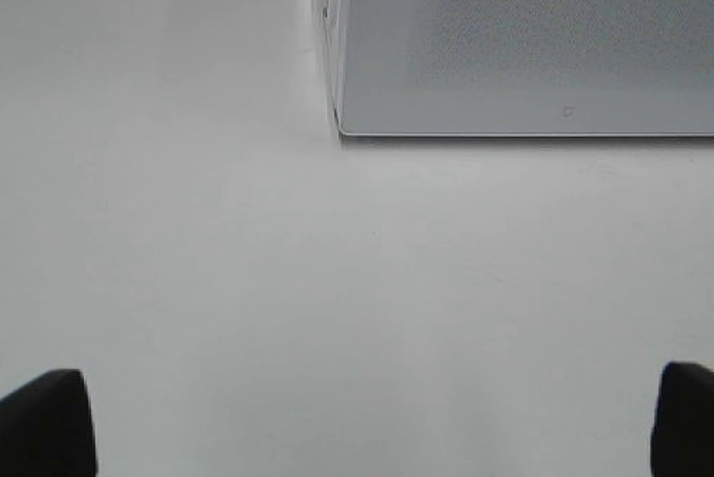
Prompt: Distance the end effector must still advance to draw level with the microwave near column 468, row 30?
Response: 377 mm

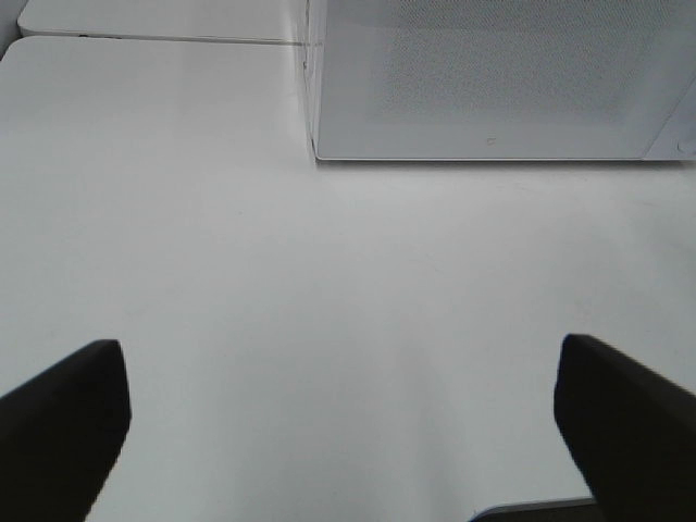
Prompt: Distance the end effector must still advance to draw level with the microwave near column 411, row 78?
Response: 379 mm

